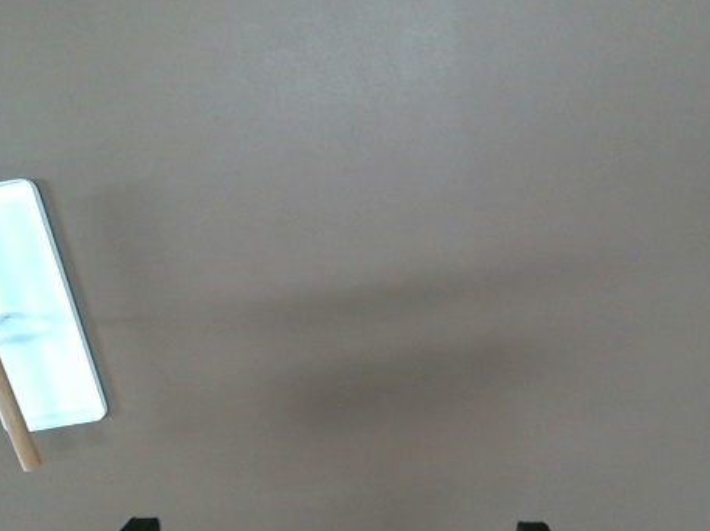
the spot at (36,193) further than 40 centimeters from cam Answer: Yes.
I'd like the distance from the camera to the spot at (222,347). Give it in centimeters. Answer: 58.6
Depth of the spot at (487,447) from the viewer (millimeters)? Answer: 596
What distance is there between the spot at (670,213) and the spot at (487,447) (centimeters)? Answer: 28.5
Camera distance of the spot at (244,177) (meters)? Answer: 0.551
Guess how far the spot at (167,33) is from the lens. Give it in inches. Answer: 20.8
